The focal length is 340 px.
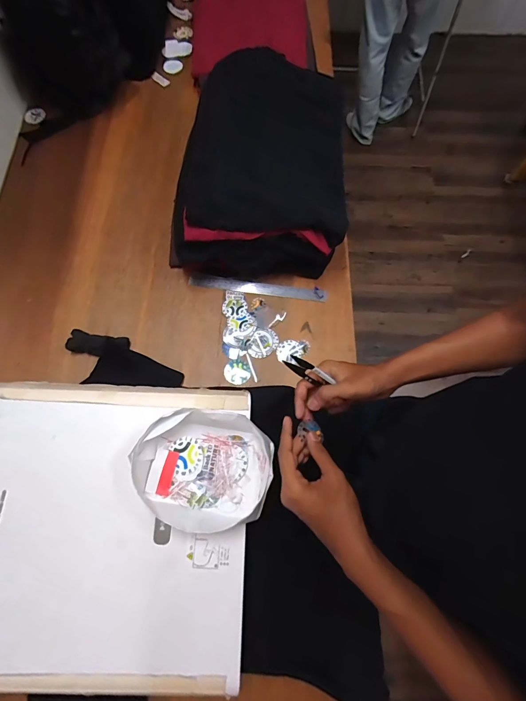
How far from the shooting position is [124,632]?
45.9 cm

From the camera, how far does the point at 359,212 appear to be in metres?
1.774

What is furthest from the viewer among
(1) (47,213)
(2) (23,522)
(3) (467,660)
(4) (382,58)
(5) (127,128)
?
(4) (382,58)

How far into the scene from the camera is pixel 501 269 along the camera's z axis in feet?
5.634

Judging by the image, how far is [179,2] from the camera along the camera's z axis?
1101mm

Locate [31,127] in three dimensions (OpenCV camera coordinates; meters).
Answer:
(-0.651, -0.629, 0.958)

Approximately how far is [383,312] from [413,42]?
122.2 cm

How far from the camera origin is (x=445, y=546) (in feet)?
1.234

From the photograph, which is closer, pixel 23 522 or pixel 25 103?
pixel 23 522

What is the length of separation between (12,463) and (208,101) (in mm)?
862

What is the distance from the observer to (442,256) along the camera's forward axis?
1.728m

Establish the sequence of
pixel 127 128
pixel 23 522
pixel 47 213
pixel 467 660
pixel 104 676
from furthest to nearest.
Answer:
pixel 127 128
pixel 47 213
pixel 23 522
pixel 104 676
pixel 467 660

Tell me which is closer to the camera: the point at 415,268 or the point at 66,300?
the point at 66,300

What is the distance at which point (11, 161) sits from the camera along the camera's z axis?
3.083 ft

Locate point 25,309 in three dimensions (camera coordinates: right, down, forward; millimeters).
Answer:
(-558, -98, 801)

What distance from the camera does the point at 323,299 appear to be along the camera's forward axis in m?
0.793

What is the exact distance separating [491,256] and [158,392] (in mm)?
1884

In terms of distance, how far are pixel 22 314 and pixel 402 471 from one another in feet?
2.820

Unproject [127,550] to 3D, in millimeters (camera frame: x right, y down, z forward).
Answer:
(-198, 291, 496)

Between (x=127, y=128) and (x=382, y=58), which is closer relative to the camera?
(x=127, y=128)

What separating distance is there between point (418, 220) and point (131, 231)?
152.5 cm

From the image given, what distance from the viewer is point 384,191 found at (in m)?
1.824

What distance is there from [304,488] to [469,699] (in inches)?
8.97
